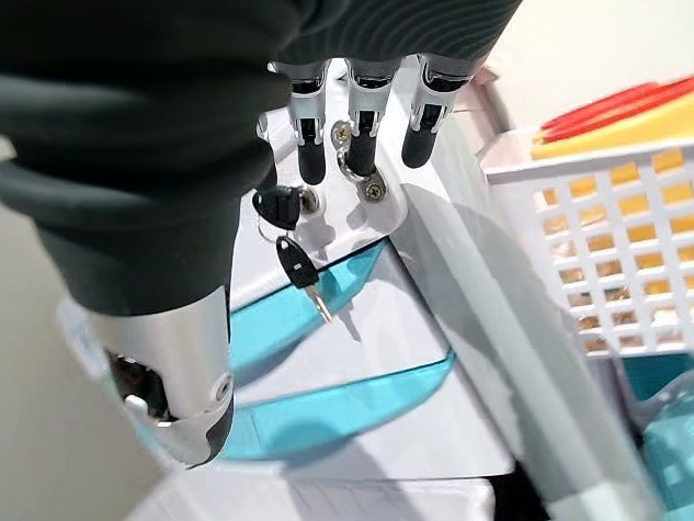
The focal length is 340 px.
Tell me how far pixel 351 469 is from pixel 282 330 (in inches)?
5.76

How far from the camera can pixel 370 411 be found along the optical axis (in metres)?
0.26

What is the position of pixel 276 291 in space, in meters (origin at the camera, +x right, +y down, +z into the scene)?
(-0.054, 0.024, 0.260)

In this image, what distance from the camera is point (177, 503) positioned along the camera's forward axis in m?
0.45

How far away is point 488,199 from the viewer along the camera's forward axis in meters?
0.19

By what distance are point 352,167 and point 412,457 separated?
22.3 cm

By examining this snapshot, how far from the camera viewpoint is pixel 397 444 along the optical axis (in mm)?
262

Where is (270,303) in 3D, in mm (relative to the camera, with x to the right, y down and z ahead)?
(-62, 35, 269)

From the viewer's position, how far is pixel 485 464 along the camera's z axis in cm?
22.9

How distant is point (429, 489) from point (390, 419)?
0.221 feet

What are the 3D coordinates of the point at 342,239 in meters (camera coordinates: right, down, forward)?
(-0.003, -0.012, 0.202)

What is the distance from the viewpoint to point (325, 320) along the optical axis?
244mm

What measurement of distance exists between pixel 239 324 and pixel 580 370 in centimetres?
25.4

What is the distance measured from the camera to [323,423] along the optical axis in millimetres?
295

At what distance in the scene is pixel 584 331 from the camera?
237 mm

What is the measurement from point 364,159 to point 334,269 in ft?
0.25

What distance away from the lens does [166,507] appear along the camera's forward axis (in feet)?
1.47
